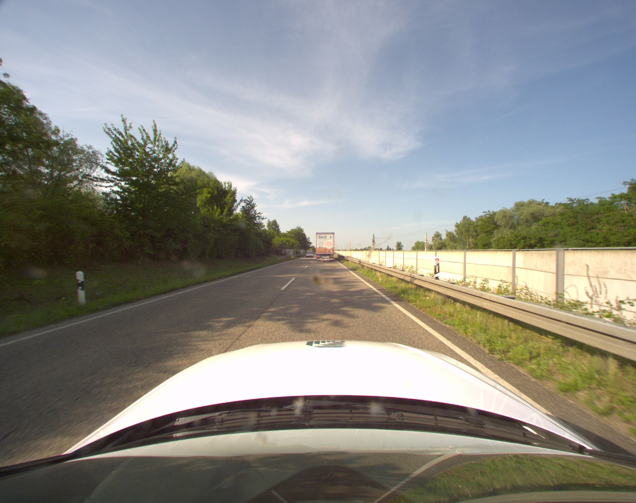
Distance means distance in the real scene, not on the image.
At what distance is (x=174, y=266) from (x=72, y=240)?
5.84 meters

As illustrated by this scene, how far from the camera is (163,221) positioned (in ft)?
58.0

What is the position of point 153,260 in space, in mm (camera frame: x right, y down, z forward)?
(-11043, 655, 15532)

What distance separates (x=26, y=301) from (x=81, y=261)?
392 cm

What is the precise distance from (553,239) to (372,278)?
52848 millimetres

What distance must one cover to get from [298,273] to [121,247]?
10586mm

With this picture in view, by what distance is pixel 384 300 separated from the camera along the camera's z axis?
7.27m

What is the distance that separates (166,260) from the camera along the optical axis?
16.6 meters

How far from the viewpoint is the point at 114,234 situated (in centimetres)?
1233

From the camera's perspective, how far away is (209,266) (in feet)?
64.3

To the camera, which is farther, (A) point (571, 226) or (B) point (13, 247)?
(A) point (571, 226)

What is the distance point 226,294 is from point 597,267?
45.2ft

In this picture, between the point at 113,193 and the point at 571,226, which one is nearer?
the point at 113,193

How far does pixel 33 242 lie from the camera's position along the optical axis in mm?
8208

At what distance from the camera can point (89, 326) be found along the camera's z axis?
4976 mm

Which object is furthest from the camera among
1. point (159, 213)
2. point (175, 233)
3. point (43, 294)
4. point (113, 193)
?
point (175, 233)

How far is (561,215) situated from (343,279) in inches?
2124

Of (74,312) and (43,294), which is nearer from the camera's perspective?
(74,312)

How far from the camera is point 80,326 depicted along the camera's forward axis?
497 centimetres

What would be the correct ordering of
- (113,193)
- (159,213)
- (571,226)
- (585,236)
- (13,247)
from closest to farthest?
(13,247) → (113,193) → (159,213) → (585,236) → (571,226)

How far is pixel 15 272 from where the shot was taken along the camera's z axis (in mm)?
8301

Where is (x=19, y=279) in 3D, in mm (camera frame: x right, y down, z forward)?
(-10033, 967, 7875)

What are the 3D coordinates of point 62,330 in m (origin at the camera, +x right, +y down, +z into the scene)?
(-5.16, 1.57, 4.73)
